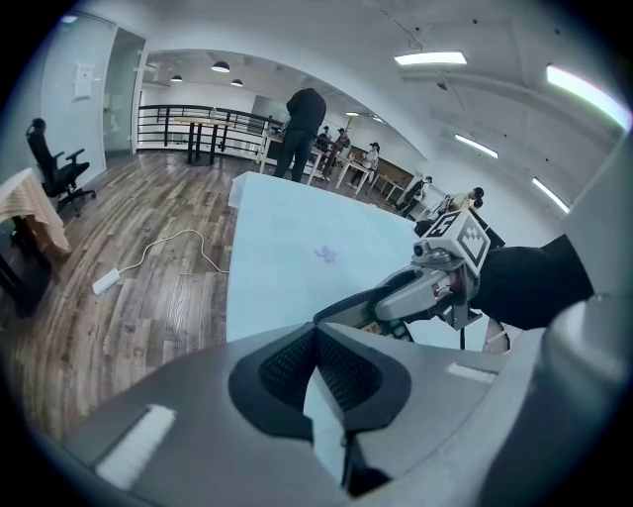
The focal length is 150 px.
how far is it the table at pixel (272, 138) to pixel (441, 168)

Just about 5.25 metres.

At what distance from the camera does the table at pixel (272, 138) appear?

About 1.87 metres from the camera.

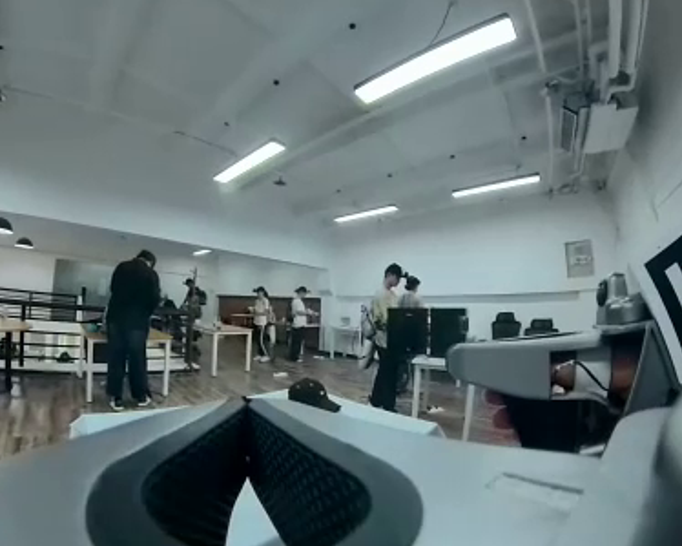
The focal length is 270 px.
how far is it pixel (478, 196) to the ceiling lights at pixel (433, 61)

Just about 3.90 metres.

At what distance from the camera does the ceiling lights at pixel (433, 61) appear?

About 1.62 metres from the camera.

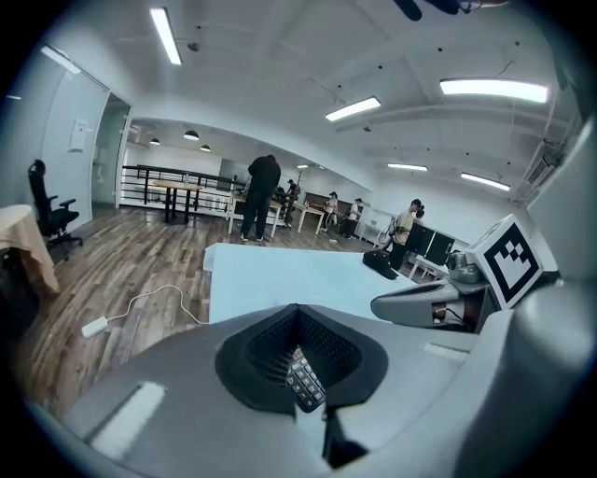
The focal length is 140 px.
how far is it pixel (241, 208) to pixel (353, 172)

Just about 3.97 metres.

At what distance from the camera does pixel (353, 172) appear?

About 4.60 metres from the camera.

